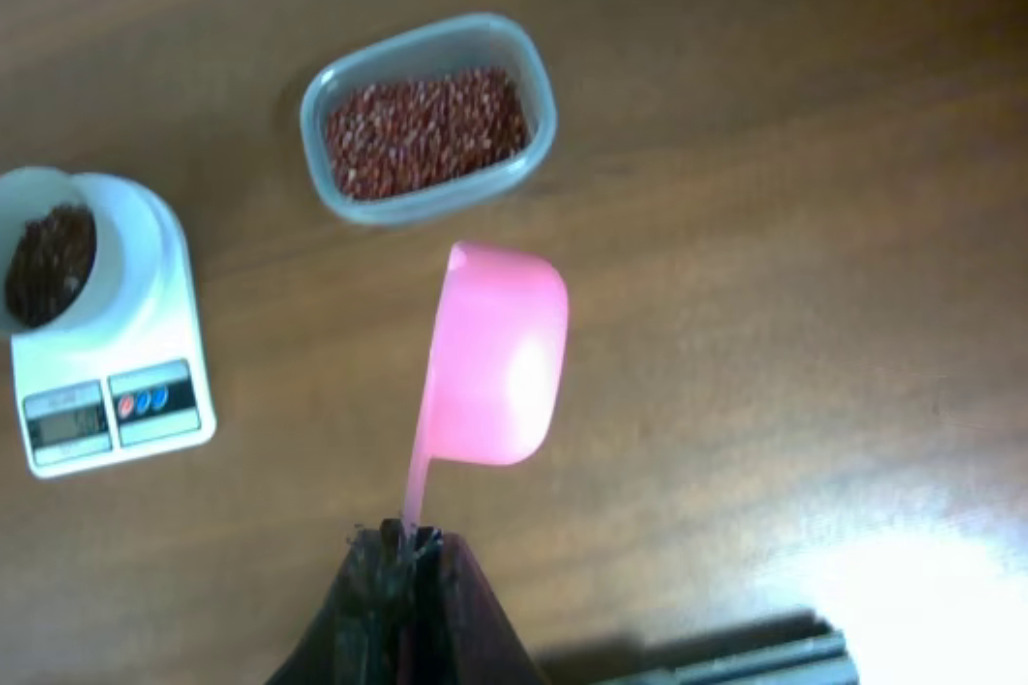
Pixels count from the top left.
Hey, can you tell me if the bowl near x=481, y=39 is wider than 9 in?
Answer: No
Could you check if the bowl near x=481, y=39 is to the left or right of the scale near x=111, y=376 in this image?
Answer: right
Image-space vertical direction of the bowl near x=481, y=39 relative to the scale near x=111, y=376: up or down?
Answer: up
